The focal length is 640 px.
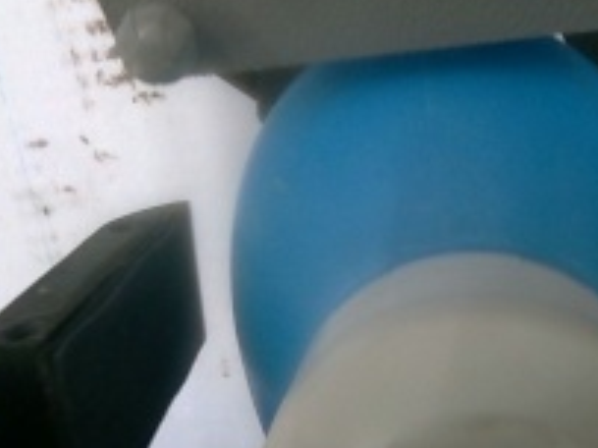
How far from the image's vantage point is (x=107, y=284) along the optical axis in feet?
0.265

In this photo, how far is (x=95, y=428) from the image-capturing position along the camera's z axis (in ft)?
0.248

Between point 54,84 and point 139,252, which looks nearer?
point 139,252

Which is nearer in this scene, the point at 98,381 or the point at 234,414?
the point at 98,381

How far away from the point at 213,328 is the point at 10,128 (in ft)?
0.424

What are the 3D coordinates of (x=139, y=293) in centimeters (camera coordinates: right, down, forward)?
(-2.0, 0.9, 8.6)

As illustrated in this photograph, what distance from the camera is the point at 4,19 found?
293mm

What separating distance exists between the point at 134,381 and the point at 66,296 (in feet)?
0.048

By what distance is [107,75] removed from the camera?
289mm

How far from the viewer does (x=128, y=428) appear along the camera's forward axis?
8.4 centimetres

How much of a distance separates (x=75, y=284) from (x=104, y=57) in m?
0.229

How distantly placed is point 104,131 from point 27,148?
0.128ft

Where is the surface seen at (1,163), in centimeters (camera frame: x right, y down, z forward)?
(-13.5, -2.8, 31.4)

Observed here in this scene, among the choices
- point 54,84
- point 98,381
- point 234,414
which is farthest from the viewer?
point 234,414

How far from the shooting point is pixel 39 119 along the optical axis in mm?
303

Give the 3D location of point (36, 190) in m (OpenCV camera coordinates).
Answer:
(-0.119, -0.016, 0.314)

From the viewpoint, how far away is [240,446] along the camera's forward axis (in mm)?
332

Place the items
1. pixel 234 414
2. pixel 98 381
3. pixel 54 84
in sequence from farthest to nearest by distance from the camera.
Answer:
pixel 234 414, pixel 54 84, pixel 98 381

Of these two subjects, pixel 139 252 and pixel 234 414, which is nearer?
pixel 139 252

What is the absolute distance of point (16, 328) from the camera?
0.233 ft

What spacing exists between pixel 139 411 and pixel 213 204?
21.2cm

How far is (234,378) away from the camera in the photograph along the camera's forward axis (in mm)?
321
